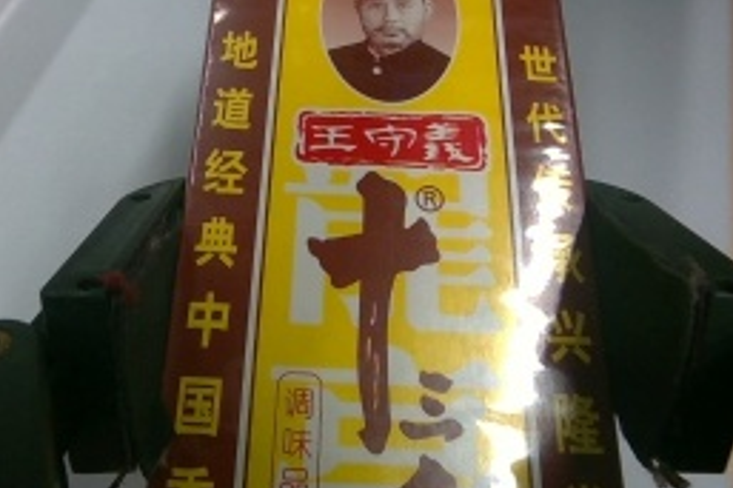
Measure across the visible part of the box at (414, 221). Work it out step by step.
Real span ~ 5.1 cm
Edges: (186, 221), (580, 221)
Span in the image = 580 - 186 = 394 px
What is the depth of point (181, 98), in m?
0.16
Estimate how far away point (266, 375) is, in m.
0.07
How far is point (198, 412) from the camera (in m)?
0.07
